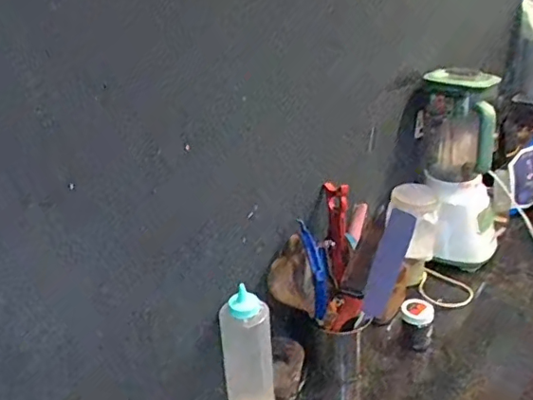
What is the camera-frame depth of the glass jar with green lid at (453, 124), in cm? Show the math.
Edge pixels: (458, 67), (458, 182)
True size across the line of sight ≈ 23.3 cm
Apparent size = 182 - 67 = 115 px
Focal length ≈ 540 px
Depth = focal length × true size / apparent size = 540 × 23.3 / 115 = 109.4 cm
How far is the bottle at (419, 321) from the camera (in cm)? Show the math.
Edge pixels: (416, 298), (416, 350)
True size across the line of sight ≈ 9.3 cm
Apparent size = 350 - 298 = 52 px
Depth = focal length × true size / apparent size = 540 × 9.3 / 52 = 96.6 cm
